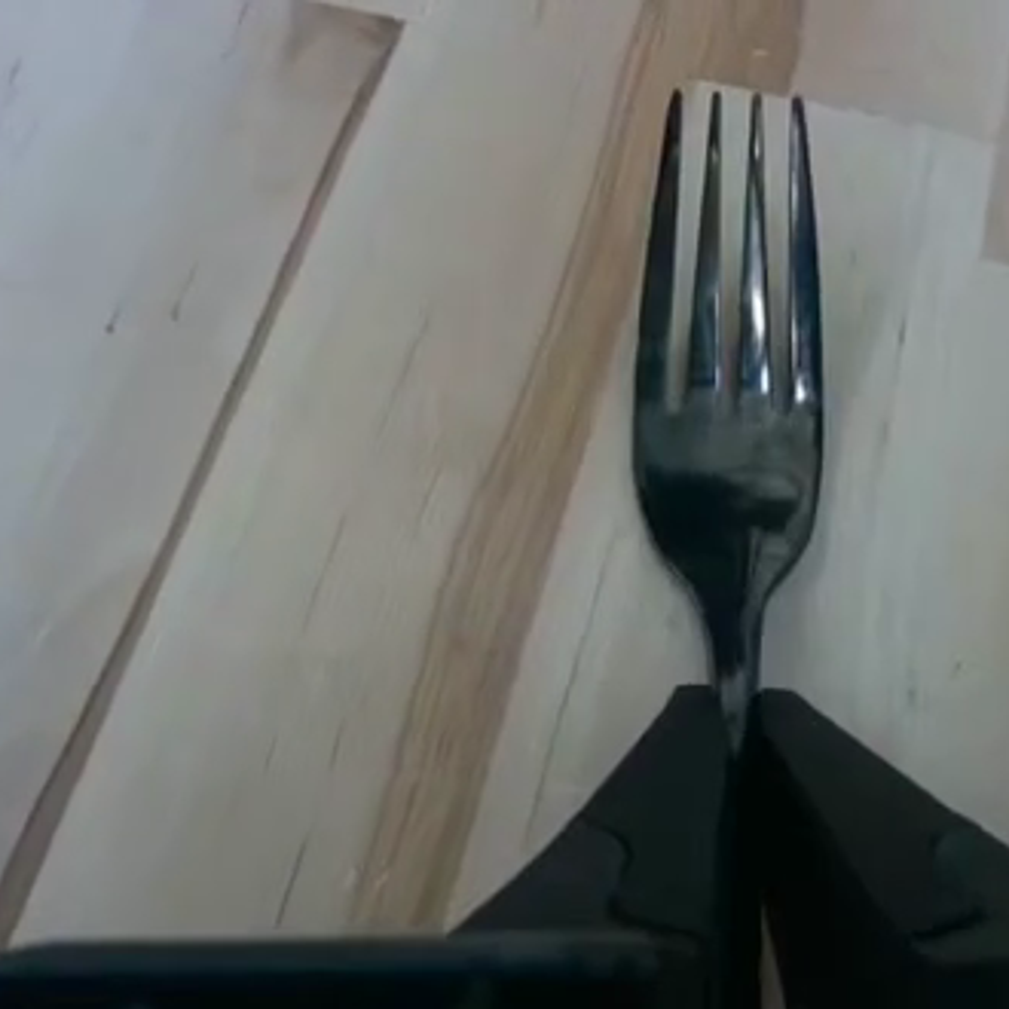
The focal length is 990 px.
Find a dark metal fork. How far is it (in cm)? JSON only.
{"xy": [732, 423], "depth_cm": 9.8}
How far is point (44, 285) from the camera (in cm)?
11.1
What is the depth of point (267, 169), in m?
0.115
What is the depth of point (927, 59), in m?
0.120
